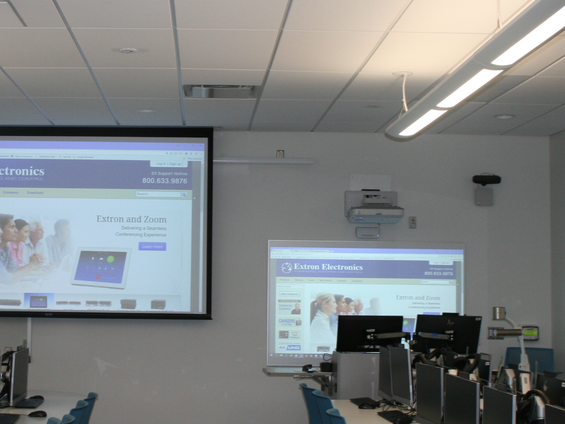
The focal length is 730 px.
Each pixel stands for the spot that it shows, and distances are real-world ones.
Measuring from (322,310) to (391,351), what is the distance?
1.79 meters

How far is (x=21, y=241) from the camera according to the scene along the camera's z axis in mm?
7136

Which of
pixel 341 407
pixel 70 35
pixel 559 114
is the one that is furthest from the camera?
pixel 559 114

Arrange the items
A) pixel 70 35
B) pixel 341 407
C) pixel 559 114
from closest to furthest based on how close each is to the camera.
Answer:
pixel 70 35 < pixel 341 407 < pixel 559 114

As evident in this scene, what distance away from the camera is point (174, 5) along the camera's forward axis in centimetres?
398

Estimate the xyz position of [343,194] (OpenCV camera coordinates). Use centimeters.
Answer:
(63, -19, 786)

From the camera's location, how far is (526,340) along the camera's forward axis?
793 cm

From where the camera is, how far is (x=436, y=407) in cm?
500

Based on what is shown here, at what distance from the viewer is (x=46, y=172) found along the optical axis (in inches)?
283

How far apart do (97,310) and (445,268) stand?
11.9 ft

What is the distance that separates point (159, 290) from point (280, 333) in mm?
1328

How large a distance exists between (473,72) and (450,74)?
29cm

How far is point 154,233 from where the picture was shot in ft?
23.9

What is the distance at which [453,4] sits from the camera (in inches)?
161

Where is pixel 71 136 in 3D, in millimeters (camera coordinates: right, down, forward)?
(-2149, -773, 7200)

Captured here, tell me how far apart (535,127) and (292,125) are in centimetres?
235

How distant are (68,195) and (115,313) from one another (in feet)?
4.21

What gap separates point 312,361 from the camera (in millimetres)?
7686

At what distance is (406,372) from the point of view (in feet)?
18.8

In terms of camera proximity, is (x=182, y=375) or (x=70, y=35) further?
(x=182, y=375)

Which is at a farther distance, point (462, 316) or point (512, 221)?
point (512, 221)

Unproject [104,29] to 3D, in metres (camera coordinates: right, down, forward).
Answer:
(-1.09, -1.13, 4.35)
